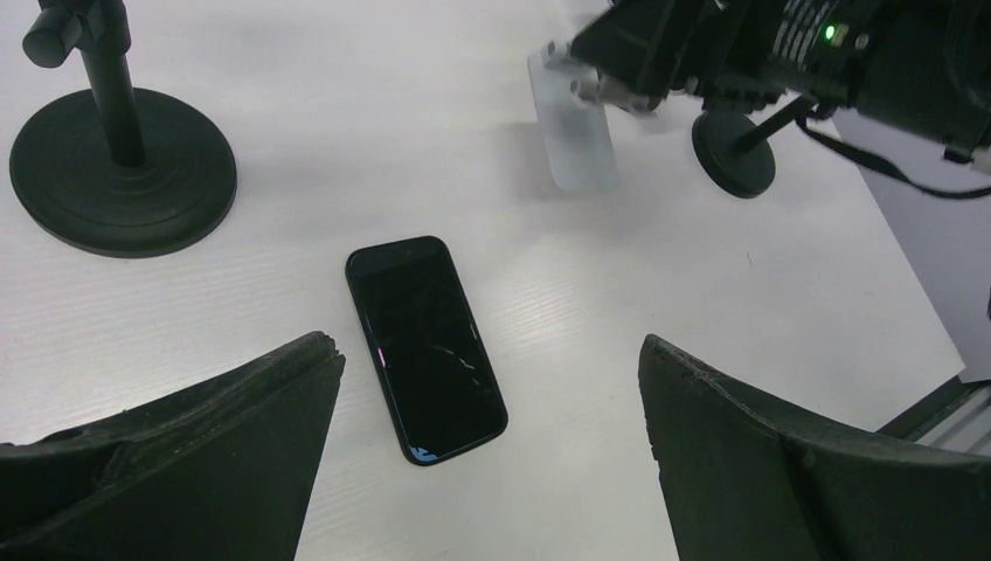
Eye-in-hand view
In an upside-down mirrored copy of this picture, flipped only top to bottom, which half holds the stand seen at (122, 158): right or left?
left
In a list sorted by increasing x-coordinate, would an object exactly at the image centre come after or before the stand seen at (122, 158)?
after
